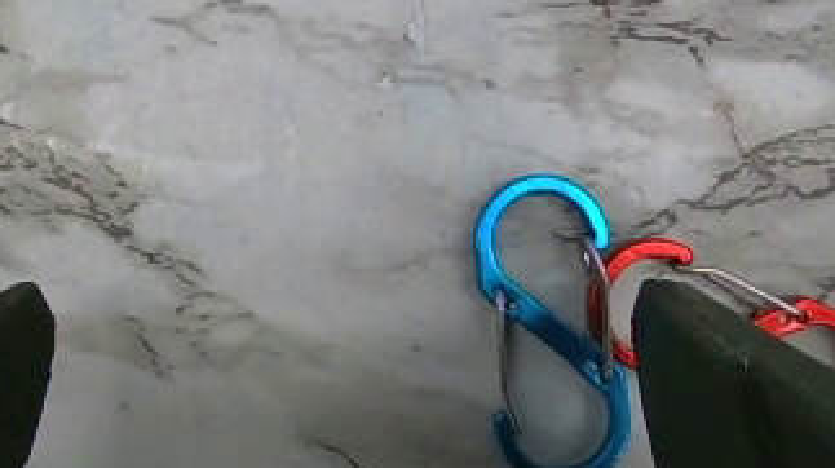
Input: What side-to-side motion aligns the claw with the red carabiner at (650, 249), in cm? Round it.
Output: Should be 5 cm right.
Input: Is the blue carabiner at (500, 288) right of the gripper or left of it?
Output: Right for the blue carabiner at (500, 288).
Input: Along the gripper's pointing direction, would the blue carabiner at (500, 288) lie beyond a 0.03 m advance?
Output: No.
